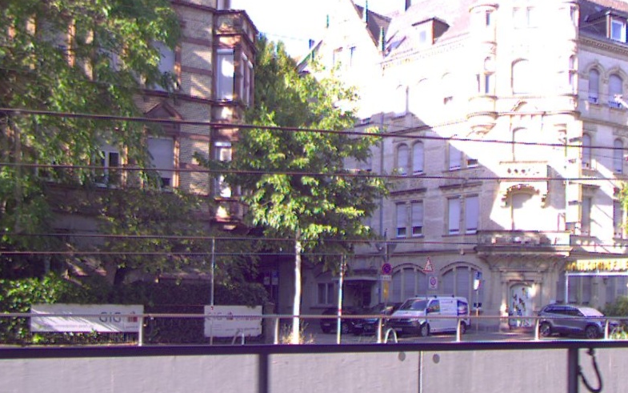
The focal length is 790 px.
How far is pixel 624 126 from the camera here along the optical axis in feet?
151

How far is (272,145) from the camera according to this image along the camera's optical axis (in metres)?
21.9

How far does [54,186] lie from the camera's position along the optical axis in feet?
95.9

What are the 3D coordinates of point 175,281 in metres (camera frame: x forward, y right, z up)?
(25.30, -4.49, -2.63)

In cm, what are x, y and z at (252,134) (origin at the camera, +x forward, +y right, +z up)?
(2173, -169, 160)

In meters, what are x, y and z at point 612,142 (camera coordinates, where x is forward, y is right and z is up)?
(45.77, 17.02, 2.88)

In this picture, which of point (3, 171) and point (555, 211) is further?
point (555, 211)

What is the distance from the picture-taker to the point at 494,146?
141 feet

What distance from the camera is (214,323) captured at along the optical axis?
25.7 meters

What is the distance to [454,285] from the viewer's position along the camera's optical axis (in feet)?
145

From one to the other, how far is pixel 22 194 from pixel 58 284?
273 cm

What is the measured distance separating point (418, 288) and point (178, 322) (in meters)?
17.7

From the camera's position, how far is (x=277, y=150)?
2178cm

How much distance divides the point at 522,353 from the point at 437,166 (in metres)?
31.2

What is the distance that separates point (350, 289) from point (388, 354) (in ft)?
120

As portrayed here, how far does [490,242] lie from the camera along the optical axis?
4171 centimetres

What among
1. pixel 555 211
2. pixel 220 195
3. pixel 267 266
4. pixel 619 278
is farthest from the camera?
pixel 267 266

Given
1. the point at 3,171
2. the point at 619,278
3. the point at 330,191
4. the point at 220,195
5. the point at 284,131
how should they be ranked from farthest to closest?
the point at 619,278, the point at 220,195, the point at 284,131, the point at 330,191, the point at 3,171

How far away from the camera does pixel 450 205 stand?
4492cm

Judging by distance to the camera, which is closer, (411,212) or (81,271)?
(81,271)

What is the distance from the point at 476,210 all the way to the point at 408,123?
731 cm

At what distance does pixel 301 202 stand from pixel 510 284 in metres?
23.7

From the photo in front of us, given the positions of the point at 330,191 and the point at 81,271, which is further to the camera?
the point at 81,271
